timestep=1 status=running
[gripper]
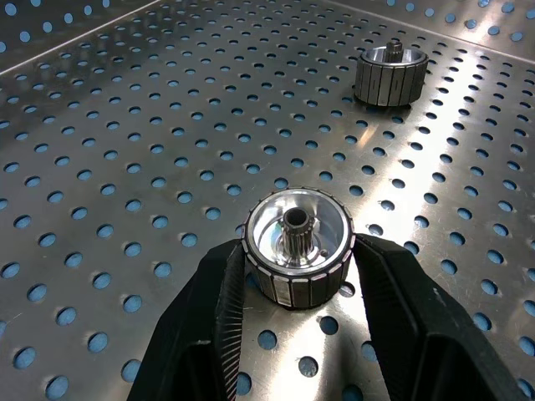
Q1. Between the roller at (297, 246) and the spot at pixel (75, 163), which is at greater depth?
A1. the spot at pixel (75, 163)

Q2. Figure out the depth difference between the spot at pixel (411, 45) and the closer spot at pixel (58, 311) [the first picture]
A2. by 134 millimeters

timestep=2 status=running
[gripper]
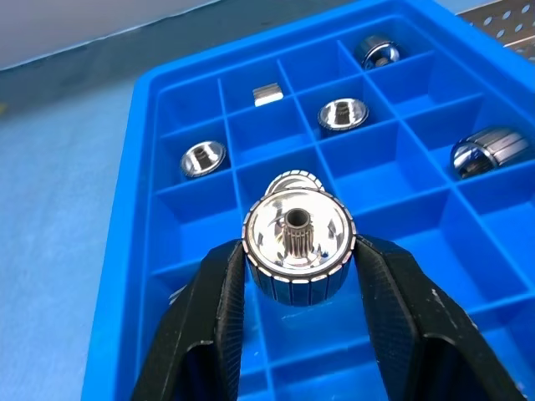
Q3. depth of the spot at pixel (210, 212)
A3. 215 millimeters from the camera.

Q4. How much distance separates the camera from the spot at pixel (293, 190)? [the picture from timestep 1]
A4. It's roughly 118 millimeters from the lens.

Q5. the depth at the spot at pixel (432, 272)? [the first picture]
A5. Estimated at 131 millimeters.

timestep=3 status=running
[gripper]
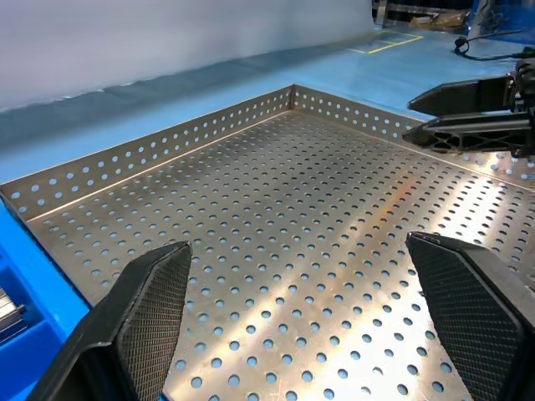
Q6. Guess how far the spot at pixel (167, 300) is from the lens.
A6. 84 millimeters from the camera.

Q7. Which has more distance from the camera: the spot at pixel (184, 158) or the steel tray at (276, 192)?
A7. That's the spot at pixel (184, 158).

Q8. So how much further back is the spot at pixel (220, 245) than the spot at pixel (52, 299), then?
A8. Around 117 millimeters, I think.

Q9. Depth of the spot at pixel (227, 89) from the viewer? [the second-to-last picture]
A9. Its depth is about 254 millimeters.

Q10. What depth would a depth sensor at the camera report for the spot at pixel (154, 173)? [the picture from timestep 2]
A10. Approximately 199 millimeters.

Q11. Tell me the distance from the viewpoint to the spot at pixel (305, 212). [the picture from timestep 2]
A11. That's 102 millimeters.

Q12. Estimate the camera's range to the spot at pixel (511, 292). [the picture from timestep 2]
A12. Looks like 134 millimeters.

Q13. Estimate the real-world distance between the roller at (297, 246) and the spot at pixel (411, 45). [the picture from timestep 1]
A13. Best guess: 227 millimeters.

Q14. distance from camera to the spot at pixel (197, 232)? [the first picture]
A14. Depth: 140 millimeters.

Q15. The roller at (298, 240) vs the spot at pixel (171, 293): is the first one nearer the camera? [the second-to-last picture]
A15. yep

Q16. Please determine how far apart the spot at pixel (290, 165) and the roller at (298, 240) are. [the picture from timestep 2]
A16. My estimate is 105 millimeters.

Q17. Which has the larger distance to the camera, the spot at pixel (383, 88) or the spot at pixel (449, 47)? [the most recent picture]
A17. It would be the spot at pixel (449, 47).

